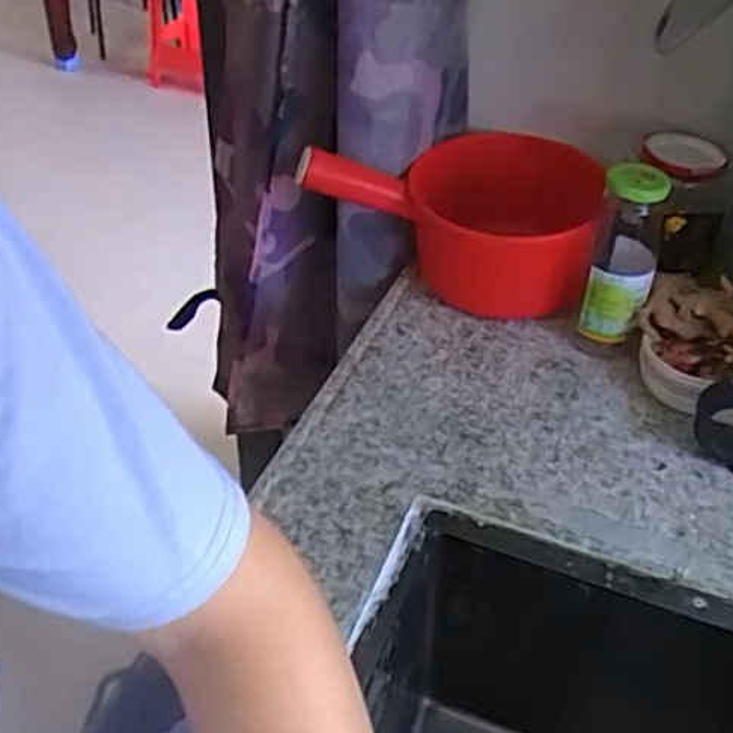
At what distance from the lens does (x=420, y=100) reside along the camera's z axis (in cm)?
71.6

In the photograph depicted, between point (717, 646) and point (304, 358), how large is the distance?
1.722 ft

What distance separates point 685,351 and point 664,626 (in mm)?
220

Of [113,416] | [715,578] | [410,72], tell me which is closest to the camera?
[113,416]

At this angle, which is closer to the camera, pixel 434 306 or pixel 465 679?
pixel 465 679

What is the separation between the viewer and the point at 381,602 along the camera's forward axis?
54.3 centimetres

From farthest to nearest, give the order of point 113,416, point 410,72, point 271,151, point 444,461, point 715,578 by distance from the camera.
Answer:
point 271,151 → point 410,72 → point 444,461 → point 715,578 → point 113,416

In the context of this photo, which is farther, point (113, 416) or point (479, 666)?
point (479, 666)

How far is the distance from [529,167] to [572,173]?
0.048 m

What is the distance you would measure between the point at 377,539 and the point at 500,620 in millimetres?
123

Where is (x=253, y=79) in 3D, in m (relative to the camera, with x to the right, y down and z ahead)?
(-0.101, -0.259, 0.758)

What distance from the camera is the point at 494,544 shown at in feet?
1.881

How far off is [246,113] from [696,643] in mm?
583

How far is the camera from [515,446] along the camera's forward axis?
63.6 centimetres

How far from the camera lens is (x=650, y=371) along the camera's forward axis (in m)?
0.669

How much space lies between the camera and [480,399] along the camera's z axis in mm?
673

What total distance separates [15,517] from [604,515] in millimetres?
425

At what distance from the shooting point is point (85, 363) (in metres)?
0.281

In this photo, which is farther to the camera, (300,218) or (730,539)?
(300,218)

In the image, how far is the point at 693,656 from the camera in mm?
554

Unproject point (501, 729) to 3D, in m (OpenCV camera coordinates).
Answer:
(0.107, 0.284, 0.676)

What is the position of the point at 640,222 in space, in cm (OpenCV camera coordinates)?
(23.4, -12.3, 69.8)

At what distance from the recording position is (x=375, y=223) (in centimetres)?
75.9
